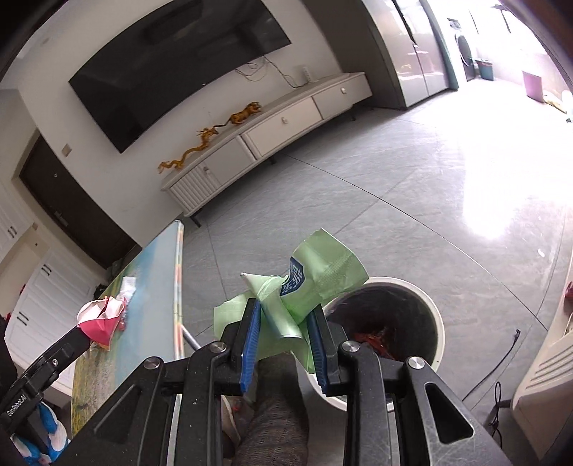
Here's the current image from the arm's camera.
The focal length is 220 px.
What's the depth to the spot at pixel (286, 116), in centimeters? 135.0
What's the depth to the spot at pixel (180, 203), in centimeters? 138.9
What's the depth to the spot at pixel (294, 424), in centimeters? 30.5
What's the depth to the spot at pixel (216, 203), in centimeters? 164.8
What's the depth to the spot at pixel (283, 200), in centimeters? 122.5
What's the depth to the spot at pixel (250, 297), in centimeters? 13.6
